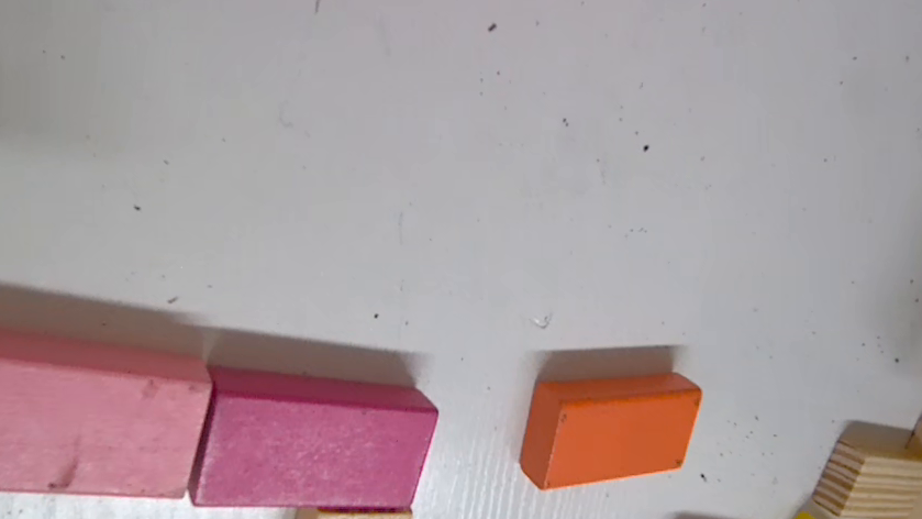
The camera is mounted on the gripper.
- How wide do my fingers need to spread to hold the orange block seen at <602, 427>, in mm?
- 32 mm
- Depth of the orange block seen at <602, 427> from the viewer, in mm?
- 231 mm
